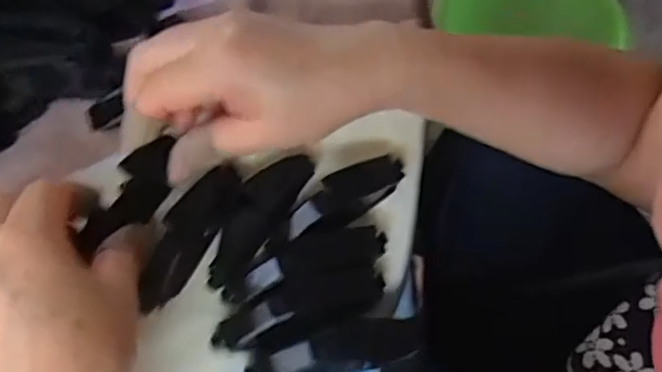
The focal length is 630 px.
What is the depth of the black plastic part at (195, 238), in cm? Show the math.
Edges: (231, 165), (141, 311)
True size ≈ 8.1 cm
Size in the image = √((231 - 141)² + (311 - 165)²) = 172 px
Distance from the camera = focal length × true size / size in the image = 630 × 8.1 / 172 = 29.7 cm
